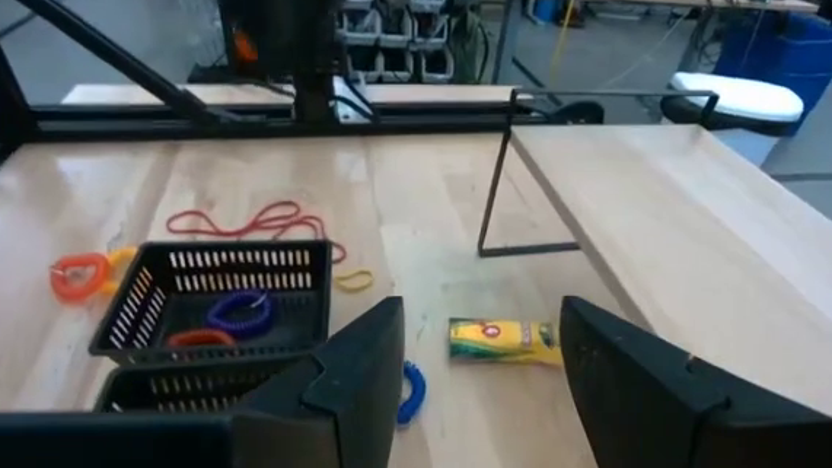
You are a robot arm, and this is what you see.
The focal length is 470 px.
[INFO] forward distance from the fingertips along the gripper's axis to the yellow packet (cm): 23.6
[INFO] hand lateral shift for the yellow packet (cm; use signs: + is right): +4.6
